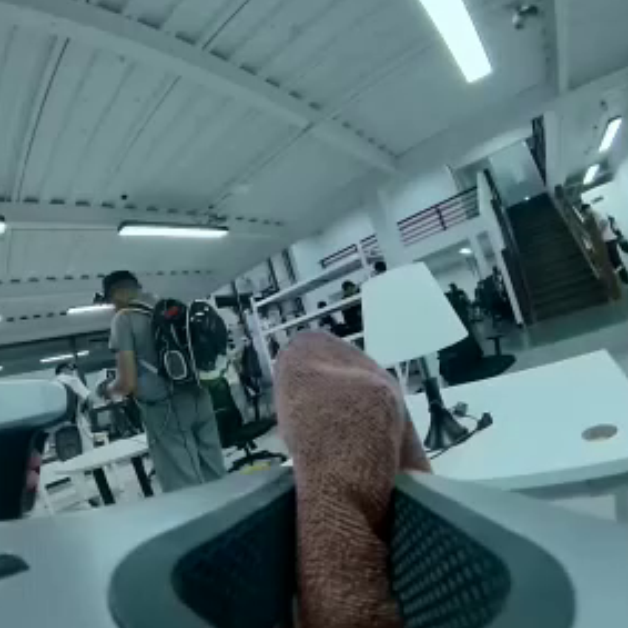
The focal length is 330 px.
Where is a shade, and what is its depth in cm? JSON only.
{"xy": [409, 316], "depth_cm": 62.6}
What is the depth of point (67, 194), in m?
2.446
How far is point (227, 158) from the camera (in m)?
2.947
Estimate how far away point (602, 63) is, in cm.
250.3
